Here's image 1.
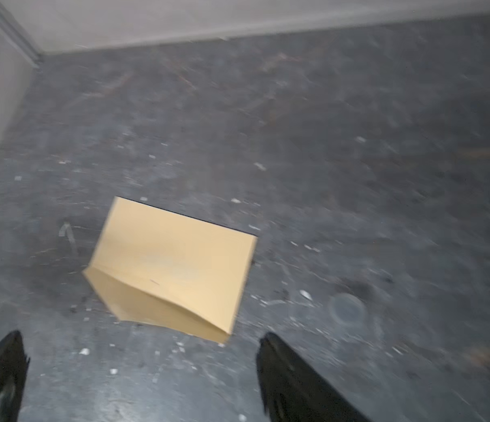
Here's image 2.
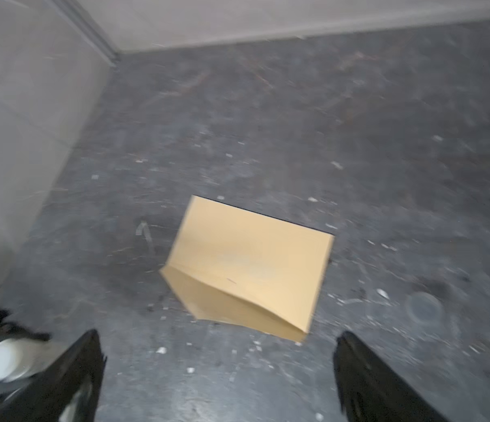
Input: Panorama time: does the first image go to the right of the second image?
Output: Yes
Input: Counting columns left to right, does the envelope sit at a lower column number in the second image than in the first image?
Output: No
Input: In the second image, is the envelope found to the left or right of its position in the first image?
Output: Right
